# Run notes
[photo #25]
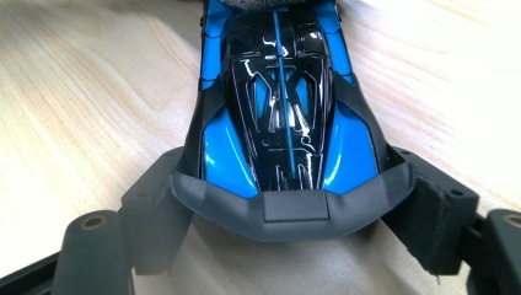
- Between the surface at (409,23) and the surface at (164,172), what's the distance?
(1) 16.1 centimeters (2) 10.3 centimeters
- (1) 16.1 centimeters
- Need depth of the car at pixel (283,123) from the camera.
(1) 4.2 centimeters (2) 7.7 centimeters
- (2) 7.7 centimeters
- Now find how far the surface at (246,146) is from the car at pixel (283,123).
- 1.2 centimeters
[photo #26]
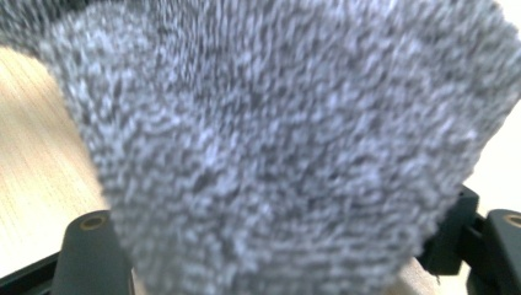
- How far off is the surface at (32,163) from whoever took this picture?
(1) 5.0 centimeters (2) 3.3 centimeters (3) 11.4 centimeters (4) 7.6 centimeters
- (3) 11.4 centimeters
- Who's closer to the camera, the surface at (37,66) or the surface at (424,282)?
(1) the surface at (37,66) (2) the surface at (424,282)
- (2) the surface at (424,282)
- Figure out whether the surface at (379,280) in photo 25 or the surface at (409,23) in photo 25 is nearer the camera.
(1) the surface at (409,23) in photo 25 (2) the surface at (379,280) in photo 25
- (2) the surface at (379,280) in photo 25
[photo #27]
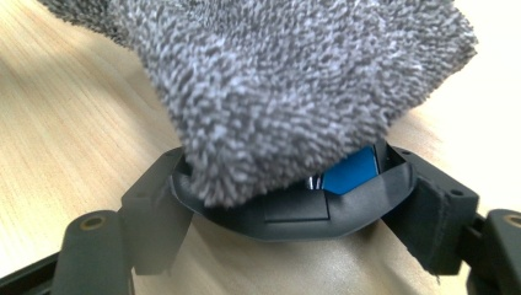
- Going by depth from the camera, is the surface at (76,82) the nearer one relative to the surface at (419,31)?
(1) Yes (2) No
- (2) No
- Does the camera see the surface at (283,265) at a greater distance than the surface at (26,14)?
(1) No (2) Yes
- (1) No
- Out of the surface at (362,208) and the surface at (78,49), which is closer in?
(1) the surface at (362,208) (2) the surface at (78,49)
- (1) the surface at (362,208)
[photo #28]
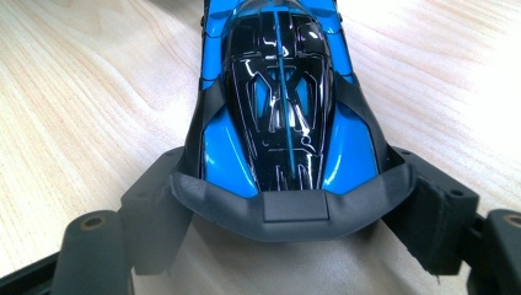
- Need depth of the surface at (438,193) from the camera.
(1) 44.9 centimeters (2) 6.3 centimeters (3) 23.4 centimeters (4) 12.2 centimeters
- (2) 6.3 centimeters
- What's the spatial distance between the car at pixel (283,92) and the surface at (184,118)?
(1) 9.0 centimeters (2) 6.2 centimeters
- (2) 6.2 centimeters
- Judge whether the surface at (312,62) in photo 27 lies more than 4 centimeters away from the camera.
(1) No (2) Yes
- (2) Yes
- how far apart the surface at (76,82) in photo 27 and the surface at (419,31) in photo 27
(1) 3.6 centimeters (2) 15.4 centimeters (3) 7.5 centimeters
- (2) 15.4 centimeters
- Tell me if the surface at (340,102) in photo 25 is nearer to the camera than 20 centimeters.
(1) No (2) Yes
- (2) Yes
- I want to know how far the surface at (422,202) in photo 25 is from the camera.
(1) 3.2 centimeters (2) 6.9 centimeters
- (2) 6.9 centimeters
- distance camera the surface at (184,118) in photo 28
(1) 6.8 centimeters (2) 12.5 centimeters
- (2) 12.5 centimeters
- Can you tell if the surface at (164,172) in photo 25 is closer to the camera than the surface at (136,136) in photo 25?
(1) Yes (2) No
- (1) Yes
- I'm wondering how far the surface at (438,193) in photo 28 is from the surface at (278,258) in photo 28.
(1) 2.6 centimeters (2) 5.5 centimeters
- (2) 5.5 centimeters
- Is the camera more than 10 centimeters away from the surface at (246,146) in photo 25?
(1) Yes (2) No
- (2) No
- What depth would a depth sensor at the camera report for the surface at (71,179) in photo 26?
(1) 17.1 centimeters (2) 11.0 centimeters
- (2) 11.0 centimeters
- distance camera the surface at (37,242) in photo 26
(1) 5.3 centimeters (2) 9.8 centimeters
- (2) 9.8 centimeters
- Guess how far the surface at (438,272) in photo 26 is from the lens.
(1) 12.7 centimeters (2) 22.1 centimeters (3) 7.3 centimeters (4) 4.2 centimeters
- (3) 7.3 centimeters
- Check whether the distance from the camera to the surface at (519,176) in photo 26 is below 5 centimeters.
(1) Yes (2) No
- (2) No
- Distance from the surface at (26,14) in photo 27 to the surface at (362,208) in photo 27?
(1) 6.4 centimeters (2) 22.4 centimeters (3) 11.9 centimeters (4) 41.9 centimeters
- (2) 22.4 centimeters
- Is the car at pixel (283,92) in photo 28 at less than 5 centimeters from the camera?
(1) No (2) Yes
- (1) No
